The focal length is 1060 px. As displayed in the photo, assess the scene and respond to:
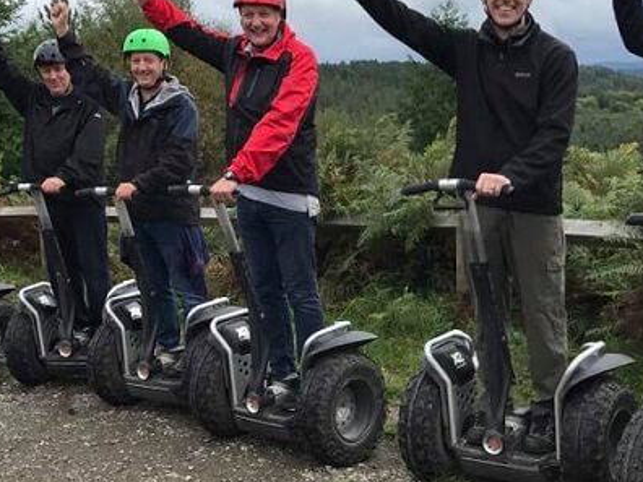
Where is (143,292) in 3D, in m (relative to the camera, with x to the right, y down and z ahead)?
(-1.04, 0.30, 6.15)

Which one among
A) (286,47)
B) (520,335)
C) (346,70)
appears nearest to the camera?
(286,47)

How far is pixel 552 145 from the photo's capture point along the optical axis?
4466mm

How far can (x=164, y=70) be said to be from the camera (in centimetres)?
619

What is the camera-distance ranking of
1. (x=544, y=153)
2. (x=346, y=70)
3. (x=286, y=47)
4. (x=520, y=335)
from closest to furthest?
(x=544, y=153), (x=286, y=47), (x=520, y=335), (x=346, y=70)

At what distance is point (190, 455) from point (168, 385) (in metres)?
0.68

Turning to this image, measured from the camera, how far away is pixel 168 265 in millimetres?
6246

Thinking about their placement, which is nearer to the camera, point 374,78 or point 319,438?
point 319,438

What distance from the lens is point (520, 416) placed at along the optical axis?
4.71 m

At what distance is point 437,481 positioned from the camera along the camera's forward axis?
15.8 ft

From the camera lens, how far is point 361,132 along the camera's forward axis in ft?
28.9

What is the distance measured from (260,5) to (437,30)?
977mm

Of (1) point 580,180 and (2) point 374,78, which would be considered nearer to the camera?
(1) point 580,180

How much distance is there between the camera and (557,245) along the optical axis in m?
4.67

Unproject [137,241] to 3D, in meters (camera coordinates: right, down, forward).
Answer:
(-1.07, 0.00, 6.15)

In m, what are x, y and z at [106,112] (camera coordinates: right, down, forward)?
(-1.43, -0.85, 7.04)

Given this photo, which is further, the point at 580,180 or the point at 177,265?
the point at 580,180

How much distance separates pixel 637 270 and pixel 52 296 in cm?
364

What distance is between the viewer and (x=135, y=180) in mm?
5804

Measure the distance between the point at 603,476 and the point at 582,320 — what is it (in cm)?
265

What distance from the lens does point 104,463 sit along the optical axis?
531 cm

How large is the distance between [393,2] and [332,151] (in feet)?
12.5

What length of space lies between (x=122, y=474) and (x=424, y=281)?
3511 mm
